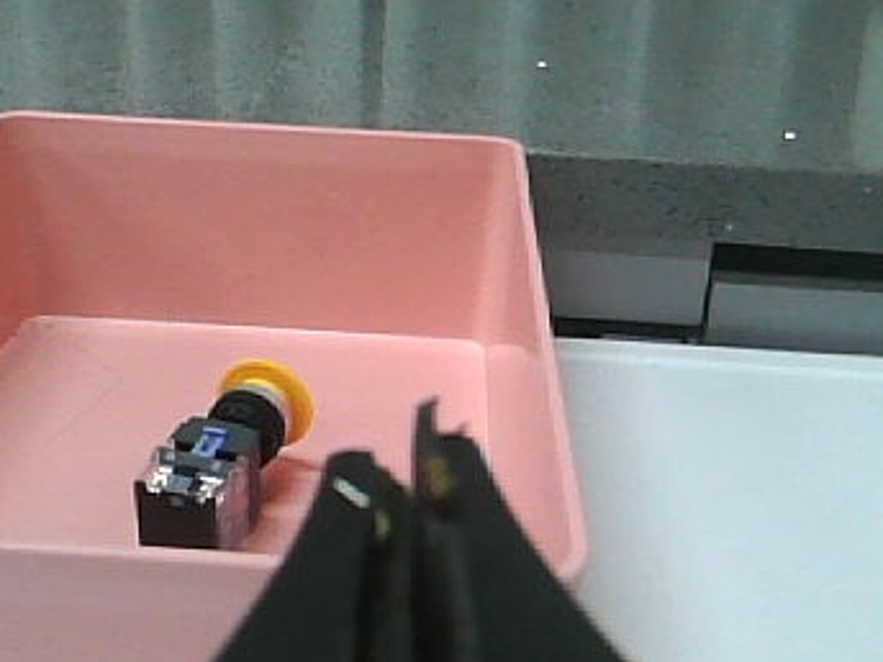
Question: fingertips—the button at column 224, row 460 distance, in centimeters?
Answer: Around 31.9 cm to the button at column 224, row 460.

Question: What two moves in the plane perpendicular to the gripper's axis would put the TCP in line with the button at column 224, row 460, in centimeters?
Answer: Move the gripper 5.8 cm to the left and 16.2 cm down.

